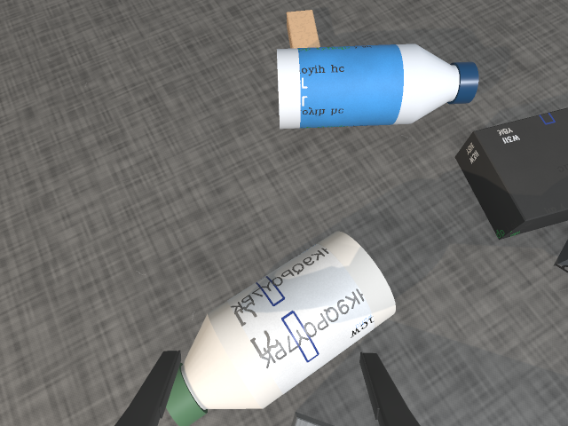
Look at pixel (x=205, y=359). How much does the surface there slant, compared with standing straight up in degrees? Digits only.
54
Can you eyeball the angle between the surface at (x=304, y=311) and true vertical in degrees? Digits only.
84
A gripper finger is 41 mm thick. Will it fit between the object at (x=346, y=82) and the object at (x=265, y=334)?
yes
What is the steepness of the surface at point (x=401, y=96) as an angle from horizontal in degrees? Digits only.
56
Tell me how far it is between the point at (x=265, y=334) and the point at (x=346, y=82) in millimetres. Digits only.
173
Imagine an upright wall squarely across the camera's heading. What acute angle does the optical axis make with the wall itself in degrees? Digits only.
24
